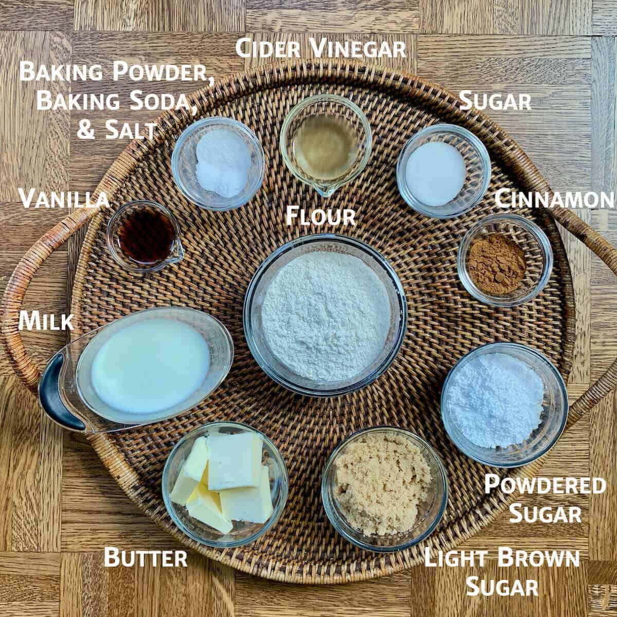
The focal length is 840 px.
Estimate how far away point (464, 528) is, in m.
0.755
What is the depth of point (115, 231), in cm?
75.7
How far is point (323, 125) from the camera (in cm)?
75.4
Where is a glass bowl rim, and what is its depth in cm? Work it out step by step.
Pixel: (272, 261)
Endpoints: (246, 290), (403, 340)
Size in pixels = √((403 − 246)² + (340 − 290)²) = 165 px
Real size ≈ 14.3 cm
Distance from the camera = focal length × real size / size in pixels = 840 × 14.3 / 165 = 72.8 cm
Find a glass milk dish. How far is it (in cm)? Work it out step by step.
Pixel: (104, 392)
Endpoints: (40, 401), (231, 340)
Size in pixels = √((231 − 40)² + (401 − 340)²) = 201 px
Real size ≈ 17.2 cm
Distance from the camera = focal length × real size / size in pixels = 840 × 17.2 / 201 = 71.9 cm
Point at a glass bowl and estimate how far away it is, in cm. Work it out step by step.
Pixel: (260, 293)
Endpoints: (250, 349), (397, 276)
Size in pixels = √((397 − 250)² + (349 − 276)²) = 164 px
Real size ≈ 14.3 cm
Distance from the camera = focal length × real size / size in pixels = 840 × 14.3 / 164 = 73.2 cm
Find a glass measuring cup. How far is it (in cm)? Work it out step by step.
Pixel: (83, 394)
Endpoints: (40, 401), (231, 338)
Size in pixels = √((231 − 40)² + (401 − 338)²) = 201 px
Real size ≈ 17.3 cm
Distance from the camera = focal length × real size / size in pixels = 840 × 17.3 / 201 = 72.3 cm
